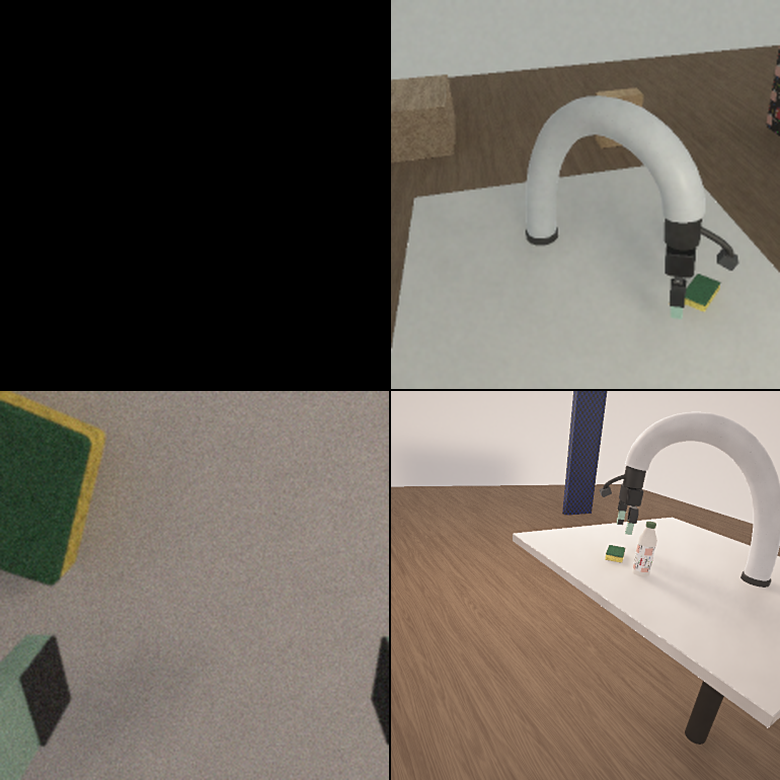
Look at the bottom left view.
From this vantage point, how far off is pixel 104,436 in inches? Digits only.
6.9
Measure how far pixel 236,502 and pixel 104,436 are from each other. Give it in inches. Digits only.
2.2
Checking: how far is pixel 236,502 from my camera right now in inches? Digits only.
7.3
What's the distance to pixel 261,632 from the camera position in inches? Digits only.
8.2
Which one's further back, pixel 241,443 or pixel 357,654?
pixel 357,654
